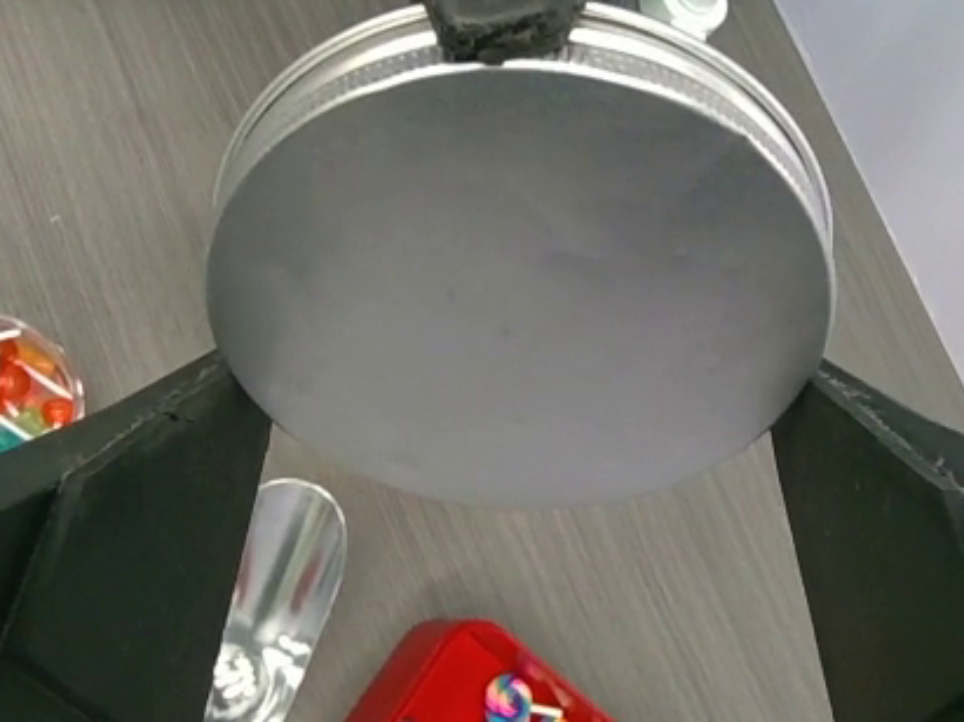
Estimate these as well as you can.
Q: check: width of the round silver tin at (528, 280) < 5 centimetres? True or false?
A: false
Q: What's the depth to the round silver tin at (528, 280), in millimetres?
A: 112 millimetres
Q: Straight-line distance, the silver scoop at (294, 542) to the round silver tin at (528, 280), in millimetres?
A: 357 millimetres
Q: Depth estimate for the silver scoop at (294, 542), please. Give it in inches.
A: 16.8 inches
